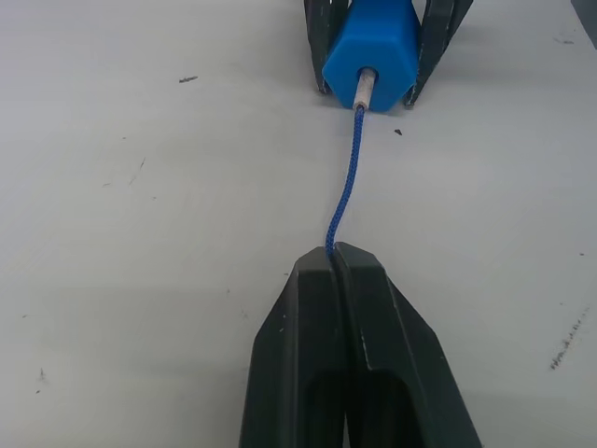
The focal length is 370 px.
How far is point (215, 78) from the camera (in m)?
0.15
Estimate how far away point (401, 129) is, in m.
0.13
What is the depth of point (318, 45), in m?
0.13
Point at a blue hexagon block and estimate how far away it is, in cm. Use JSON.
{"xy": [378, 36], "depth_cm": 11.1}
